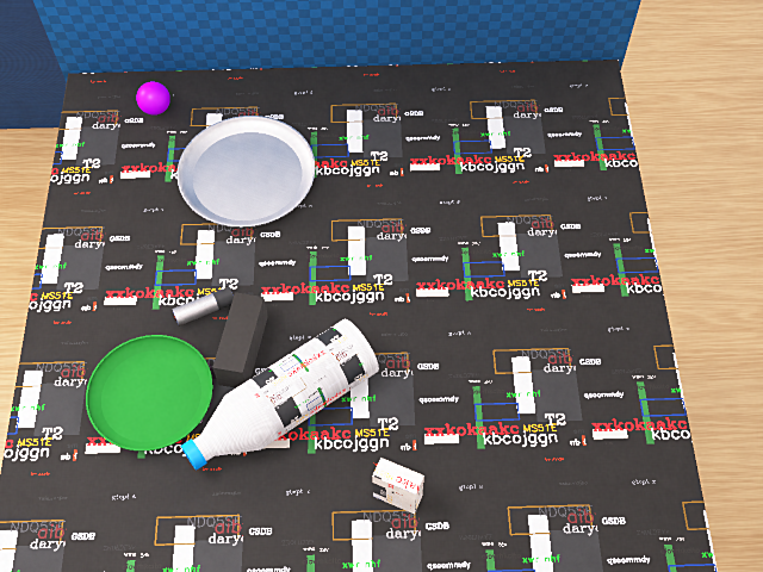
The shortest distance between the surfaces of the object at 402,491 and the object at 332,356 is 93 mm.
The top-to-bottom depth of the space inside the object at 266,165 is 12 mm.
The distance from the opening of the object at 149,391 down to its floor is 11 mm.
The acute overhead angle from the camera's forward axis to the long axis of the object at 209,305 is 65°.
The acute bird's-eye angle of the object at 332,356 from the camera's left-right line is 36°.
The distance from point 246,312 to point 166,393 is 126 mm.
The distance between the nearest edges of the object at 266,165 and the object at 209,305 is 83 mm.
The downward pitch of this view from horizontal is 60°.
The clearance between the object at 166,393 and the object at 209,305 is 19 mm.
